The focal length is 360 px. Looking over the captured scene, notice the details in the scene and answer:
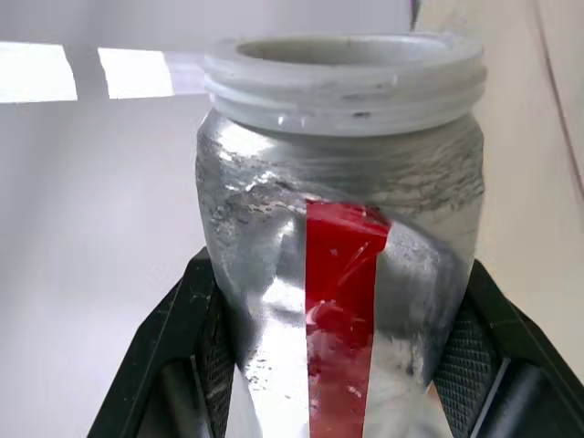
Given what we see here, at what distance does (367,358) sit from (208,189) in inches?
1.60

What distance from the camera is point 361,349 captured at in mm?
62

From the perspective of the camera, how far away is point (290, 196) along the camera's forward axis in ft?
0.180

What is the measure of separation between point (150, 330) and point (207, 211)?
0.074 feet

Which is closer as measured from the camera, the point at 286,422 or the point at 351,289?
the point at 351,289

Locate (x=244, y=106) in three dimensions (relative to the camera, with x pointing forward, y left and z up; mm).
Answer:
(55, 7, 18)

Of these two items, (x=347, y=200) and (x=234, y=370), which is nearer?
(x=347, y=200)

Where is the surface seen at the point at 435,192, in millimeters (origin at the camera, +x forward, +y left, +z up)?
(56, -23, 4)

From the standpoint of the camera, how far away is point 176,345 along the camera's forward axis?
0.058m

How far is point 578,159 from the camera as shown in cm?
20.1

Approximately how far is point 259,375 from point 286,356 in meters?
0.011

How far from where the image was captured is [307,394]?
7.0cm

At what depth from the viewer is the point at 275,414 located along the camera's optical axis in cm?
7.8

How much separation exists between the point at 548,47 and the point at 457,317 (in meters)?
0.256

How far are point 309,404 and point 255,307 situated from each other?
2.5cm

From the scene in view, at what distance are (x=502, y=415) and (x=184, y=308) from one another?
0.058 metres

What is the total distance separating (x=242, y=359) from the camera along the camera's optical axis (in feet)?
0.244

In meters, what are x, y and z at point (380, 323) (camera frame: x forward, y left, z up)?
(0.060, -0.015, -0.017)

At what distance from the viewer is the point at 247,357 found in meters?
0.072

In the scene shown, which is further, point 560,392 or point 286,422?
point 286,422

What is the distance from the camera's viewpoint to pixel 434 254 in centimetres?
5.7
